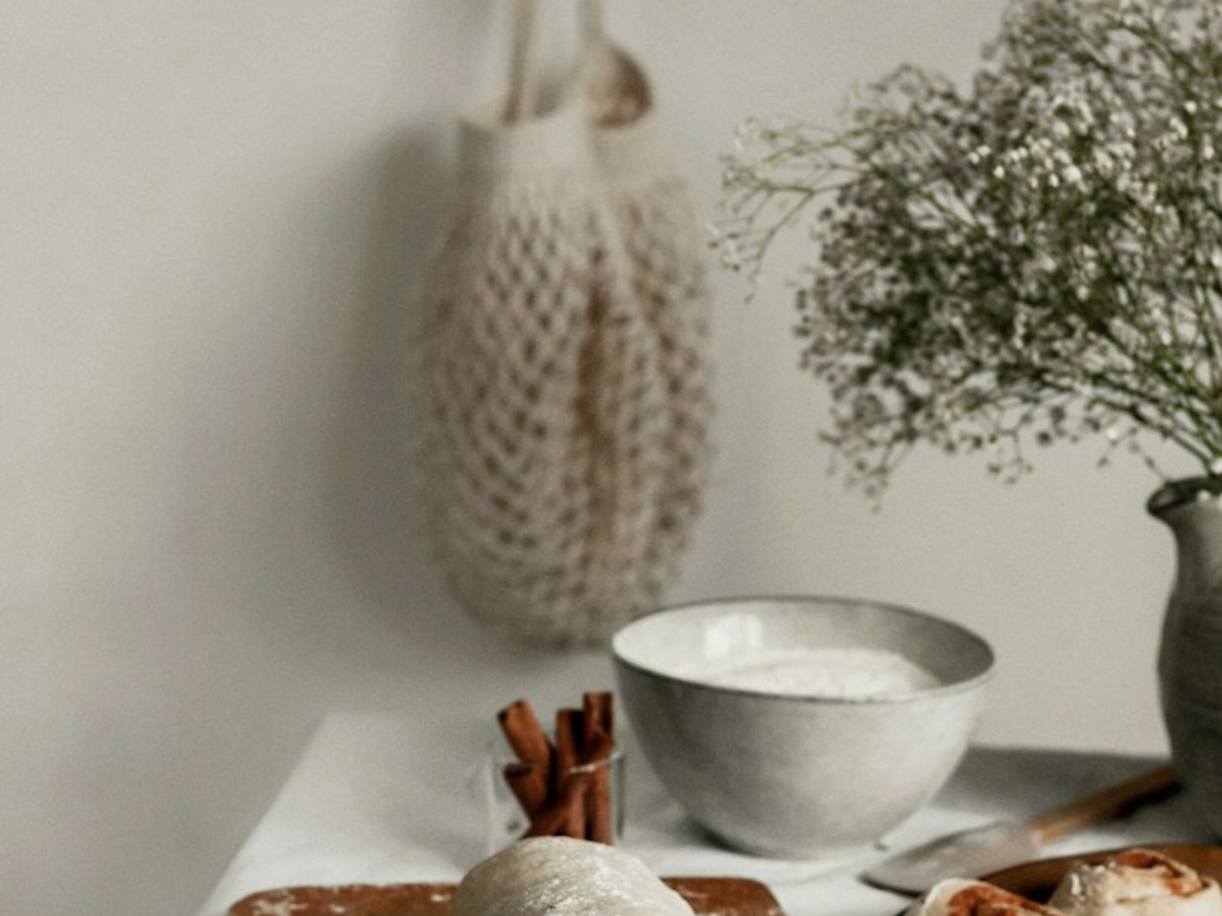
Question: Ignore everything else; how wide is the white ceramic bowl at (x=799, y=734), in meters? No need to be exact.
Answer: 0.16 m or so.

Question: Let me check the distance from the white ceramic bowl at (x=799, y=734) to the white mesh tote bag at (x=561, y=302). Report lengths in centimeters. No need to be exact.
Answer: Estimated: 49 cm.

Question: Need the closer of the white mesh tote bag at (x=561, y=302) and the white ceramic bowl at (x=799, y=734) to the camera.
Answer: It's the white ceramic bowl.

